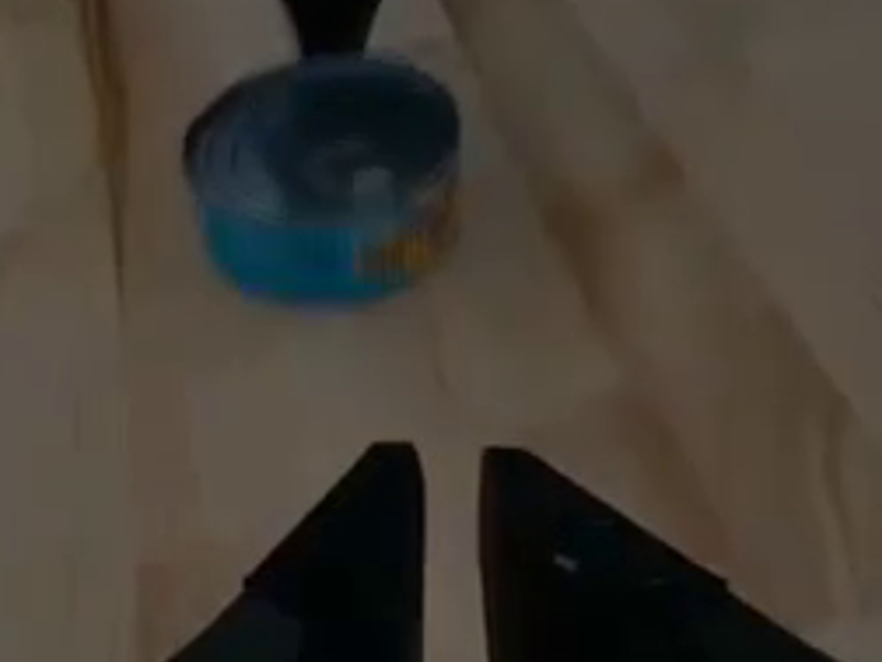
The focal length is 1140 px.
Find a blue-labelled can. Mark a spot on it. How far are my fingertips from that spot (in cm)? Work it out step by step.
Where the fingertips would meet: at (466, 507), depth: about 11.0 cm
Blue-labelled can: at (327, 141), depth: about 34.0 cm
Ahead = object depth - fingertip depth = 34.0 - 11.0 = 23.0 cm
Right of the fingertips: about -2.0 cm
Down from the fingertips: about -6.9 cm
Total distance = sqrt(ahead^2 + right^2 + down^2) = sqrt(23.0^2 + (-2.0)^2 + (-6.9)^2) = 24.1 cm
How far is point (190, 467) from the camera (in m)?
0.302
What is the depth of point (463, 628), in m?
0.259
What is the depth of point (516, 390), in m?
0.308
